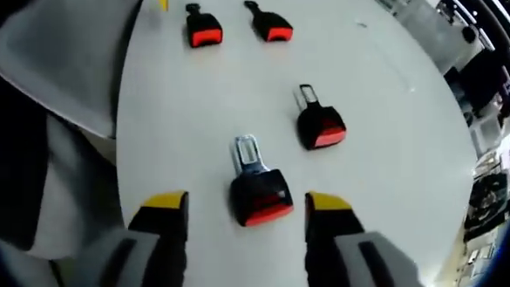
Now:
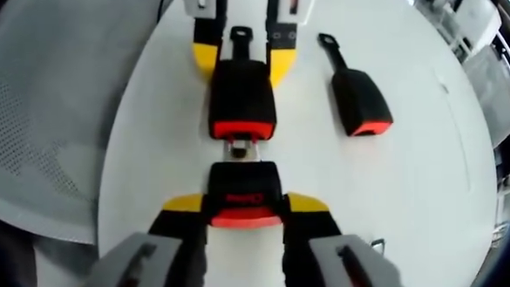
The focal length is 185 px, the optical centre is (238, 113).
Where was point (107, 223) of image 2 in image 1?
[126, 110]
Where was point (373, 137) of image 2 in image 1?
[285, 42]
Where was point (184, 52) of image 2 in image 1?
[162, 21]
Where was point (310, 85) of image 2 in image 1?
[240, 24]
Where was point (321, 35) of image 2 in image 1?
[246, 1]
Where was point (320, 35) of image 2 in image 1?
[245, 1]
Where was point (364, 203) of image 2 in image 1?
[289, 72]
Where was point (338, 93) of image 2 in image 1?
[256, 24]
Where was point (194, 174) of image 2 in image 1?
[181, 66]
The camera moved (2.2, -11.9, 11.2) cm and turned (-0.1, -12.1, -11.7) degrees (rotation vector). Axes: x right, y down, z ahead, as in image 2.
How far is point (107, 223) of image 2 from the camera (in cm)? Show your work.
Same point in image 1: (126, 110)
Lens distortion: too large to triangulate
Depth by eye ≈ 10.5 cm
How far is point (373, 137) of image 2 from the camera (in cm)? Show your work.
Same point in image 1: (285, 42)
Lens distortion: too large to triangulate
Depth by eye ≈ 15.4 cm
